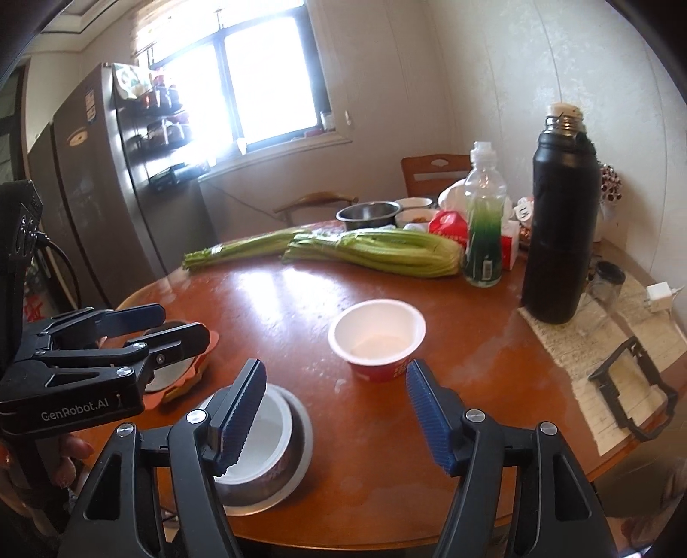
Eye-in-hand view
**Question:** which of the spot at pixel <317, 471> and the spot at pixel <219, 294> does the camera see from farther away
Tell me briefly.
**Answer:** the spot at pixel <219, 294>

**Question:** how far apart the spot at pixel <219, 294> and the spot at pixel <287, 500>
(Unit: centimeters) Tell me briefly.
**Answer:** ~46.8 cm

**Question:** For the spot at pixel <493, 177> and the spot at pixel <284, 174>, whose distance to the camera is larger? Answer in a sentence.
**Answer:** I think the spot at pixel <284, 174>.

**Question:** Distance to the spot at pixel <321, 110> exceeds distance to the spot at pixel <287, 500> by how much? (Unit: centimeters) Tell me briefly.
**Answer:** by 105.0 cm

**Question:** Depth estimate for the spot at pixel <257, 137>, please. (Unit: centimeters) Tell me briefly.
**Answer:** Somewhere near 133.0 cm.

**Question:** How far off is the spot at pixel <317, 471> from the spot at pixel <257, 137>? (Unit: centimeters) Tell me briefly.
**Answer:** Roughly 163.7 cm.

